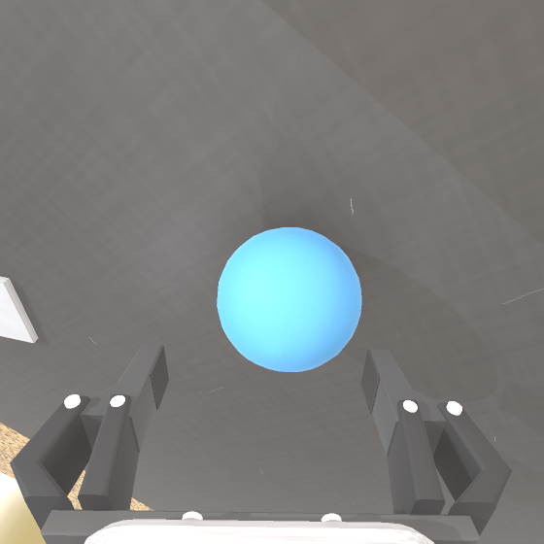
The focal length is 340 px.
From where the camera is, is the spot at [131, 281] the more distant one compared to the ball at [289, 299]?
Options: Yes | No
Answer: Yes
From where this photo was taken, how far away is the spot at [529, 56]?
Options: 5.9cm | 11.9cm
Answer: 11.9cm
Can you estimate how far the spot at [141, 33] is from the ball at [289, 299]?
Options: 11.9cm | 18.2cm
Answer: 11.9cm
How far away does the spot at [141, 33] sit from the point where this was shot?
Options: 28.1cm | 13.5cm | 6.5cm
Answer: 13.5cm
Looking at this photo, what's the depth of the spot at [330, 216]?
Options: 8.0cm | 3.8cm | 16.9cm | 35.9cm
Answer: 16.9cm
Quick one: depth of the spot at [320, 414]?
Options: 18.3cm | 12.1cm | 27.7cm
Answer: 27.7cm
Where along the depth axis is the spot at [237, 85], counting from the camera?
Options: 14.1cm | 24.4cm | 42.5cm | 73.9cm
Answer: 14.1cm
